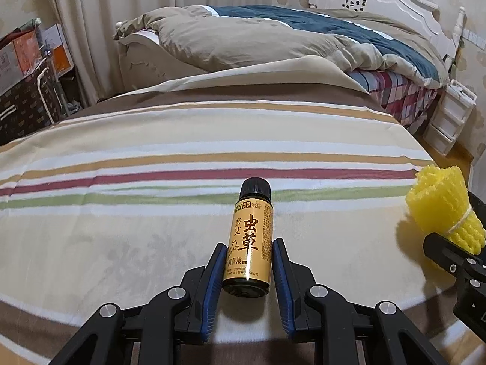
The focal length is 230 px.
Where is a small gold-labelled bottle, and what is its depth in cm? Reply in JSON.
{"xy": [246, 277], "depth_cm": 9.8}
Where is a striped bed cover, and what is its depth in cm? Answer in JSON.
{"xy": [94, 209], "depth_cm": 14.9}
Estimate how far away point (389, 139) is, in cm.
22.8
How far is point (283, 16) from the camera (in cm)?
100.0
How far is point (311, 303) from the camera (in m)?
0.07
